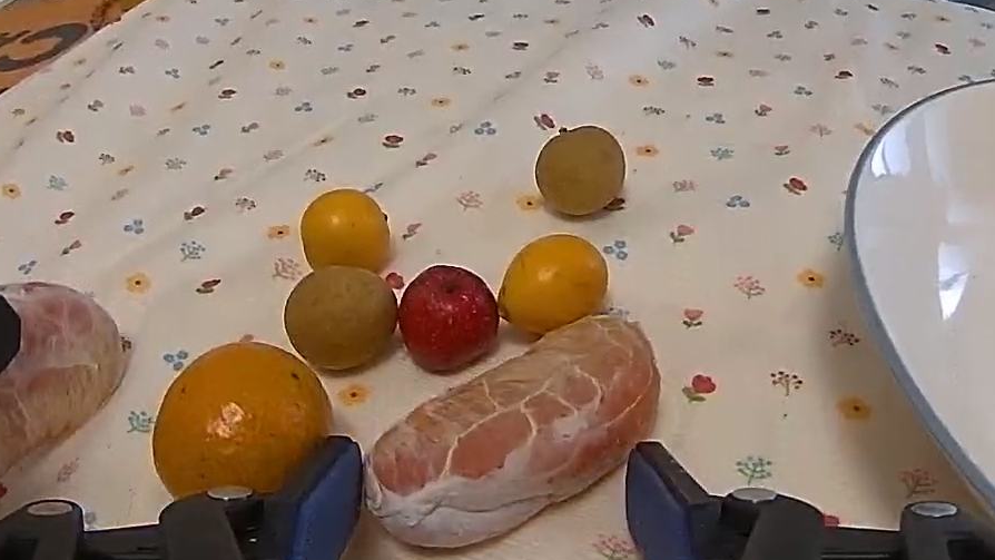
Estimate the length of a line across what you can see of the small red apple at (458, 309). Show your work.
True size ≈ 2.4 cm
Endpoints: (404, 340), (491, 291)
Apparent size = √((491 - 404)² + (340 - 291)²) = 100 px
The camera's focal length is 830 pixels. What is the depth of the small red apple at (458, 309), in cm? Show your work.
Depth = focal length × true size / apparent size = 830 × 2.4 / 100 = 19.9 cm
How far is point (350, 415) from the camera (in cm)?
18.9
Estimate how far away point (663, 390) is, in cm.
18.7
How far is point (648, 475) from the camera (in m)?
0.121
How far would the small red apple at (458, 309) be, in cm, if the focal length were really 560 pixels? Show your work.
Depth = focal length × true size / apparent size = 560 × 2.4 / 100 = 13.4 cm
